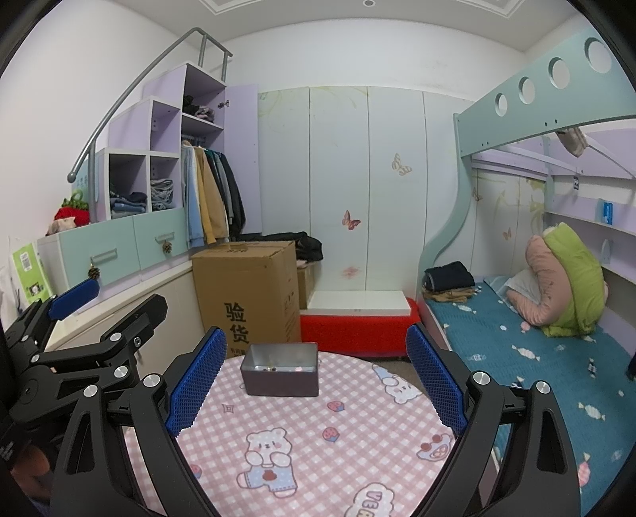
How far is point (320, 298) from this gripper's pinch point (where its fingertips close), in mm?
1573

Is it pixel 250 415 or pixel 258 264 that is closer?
pixel 250 415

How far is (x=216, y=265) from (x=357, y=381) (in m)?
0.840

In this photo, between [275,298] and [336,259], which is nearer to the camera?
[275,298]

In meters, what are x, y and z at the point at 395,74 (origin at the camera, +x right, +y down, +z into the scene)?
(0.587, -1.366, 1.302)

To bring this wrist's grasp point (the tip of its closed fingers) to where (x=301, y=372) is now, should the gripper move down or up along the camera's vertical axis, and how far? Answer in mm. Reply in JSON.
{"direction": "down", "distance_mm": 154}

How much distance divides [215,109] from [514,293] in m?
2.428

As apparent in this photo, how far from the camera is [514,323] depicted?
101.0 centimetres

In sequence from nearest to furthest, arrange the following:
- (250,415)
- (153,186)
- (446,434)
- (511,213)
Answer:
(446,434)
(250,415)
(153,186)
(511,213)

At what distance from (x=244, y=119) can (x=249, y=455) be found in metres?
1.836

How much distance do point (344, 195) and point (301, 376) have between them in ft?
4.579

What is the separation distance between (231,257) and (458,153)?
1589mm

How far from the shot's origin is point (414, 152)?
4.746 ft

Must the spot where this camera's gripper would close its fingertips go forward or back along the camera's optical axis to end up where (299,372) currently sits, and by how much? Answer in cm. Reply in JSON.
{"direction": "forward", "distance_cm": 27.9}

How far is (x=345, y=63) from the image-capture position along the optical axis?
1333 mm

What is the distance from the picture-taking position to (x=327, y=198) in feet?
5.375

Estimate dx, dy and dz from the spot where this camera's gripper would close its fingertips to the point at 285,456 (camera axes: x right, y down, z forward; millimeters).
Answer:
(-44, 259, 163)

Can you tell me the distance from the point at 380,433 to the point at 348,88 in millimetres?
1856

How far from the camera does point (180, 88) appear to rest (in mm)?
979

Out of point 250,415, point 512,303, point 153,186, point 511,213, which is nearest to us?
point 250,415

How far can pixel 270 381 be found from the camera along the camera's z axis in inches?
16.34

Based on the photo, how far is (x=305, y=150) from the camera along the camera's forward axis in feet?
5.137

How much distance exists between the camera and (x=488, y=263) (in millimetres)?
1530

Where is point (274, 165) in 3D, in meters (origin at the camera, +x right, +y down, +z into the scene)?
(-0.274, -0.702, 1.624)

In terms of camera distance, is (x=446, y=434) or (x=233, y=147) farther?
(x=233, y=147)

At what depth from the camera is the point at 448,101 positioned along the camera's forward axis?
1279mm

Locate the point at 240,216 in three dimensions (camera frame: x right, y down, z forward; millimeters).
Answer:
(-491, -321, 1585)
